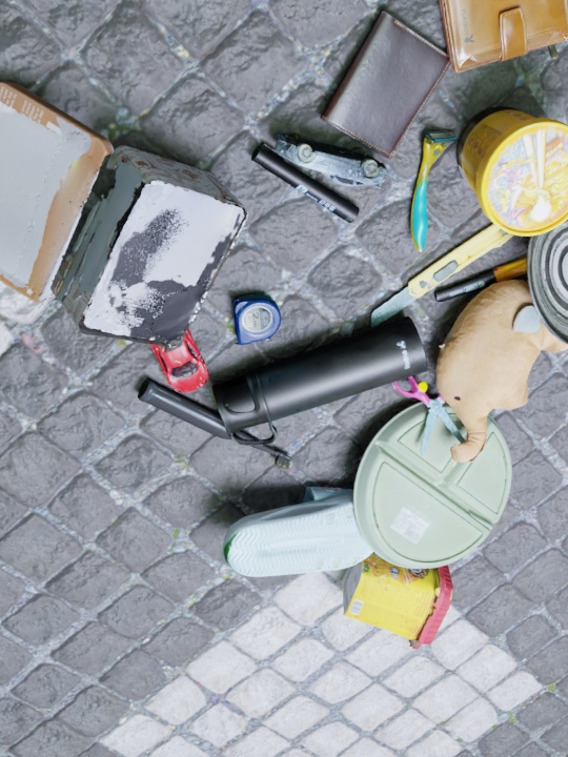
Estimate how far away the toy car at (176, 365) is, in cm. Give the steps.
Edges: (149, 344), (206, 383)
Actual size across the view ~ 7.6 cm
Size in the image = sqrt((206 - 149)**2 + (383 - 344)**2) = 69 px
Focal length ~ 970 px
Distance = focal length * actual size / size in the image = 970 * 7.6 / 69 = 106.8 cm
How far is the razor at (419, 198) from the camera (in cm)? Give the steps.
Edges: (450, 130), (416, 249)
Actual size across the view ~ 13.5 cm
Size in the image = sqrt((450 - 416)**2 + (249 - 130)**2) = 124 px
Distance = focal length * actual size / size in the image = 970 * 13.5 / 124 = 105.6 cm
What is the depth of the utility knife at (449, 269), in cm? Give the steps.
Edges: (370, 318), (504, 230)
Actual size across the view ~ 18.5 cm
Size in the image = sqrt((504 - 370)**2 + (318 - 230)**2) = 160 px
Distance = focal length * actual size / size in the image = 970 * 18.5 / 160 = 112.2 cm
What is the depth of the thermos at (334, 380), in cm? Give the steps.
Edges: (220, 415), (422, 341)
Actual size across the view ~ 25.0 cm
Size in the image = sqrt((422 - 220)**2 + (415 - 341)**2) = 215 px
Distance = focal length * actual size / size in the image = 970 * 25.0 / 215 = 112.8 cm
